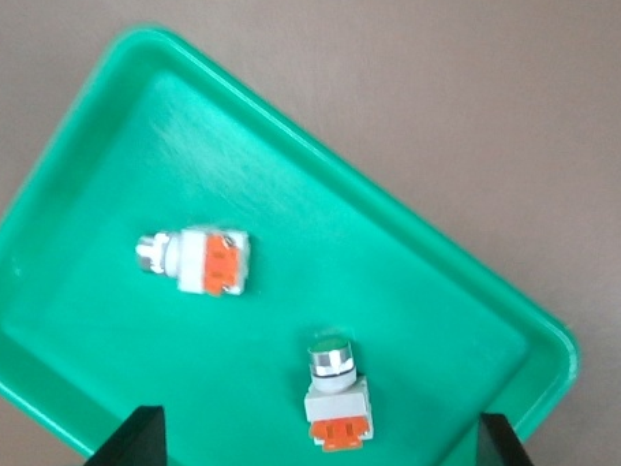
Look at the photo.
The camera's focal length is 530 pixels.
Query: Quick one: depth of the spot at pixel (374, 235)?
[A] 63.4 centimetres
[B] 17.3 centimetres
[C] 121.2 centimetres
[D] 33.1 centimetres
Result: D
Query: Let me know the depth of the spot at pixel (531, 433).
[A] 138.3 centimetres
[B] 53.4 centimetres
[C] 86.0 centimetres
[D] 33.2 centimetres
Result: D
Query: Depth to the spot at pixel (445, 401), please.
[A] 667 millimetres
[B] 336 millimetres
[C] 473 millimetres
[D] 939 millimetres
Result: B
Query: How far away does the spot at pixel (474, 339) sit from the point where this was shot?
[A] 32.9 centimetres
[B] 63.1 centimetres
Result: A
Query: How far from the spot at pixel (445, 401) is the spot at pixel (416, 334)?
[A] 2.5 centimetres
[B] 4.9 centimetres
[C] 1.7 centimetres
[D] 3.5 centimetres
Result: B
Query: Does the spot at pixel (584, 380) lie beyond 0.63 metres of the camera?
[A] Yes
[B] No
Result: B
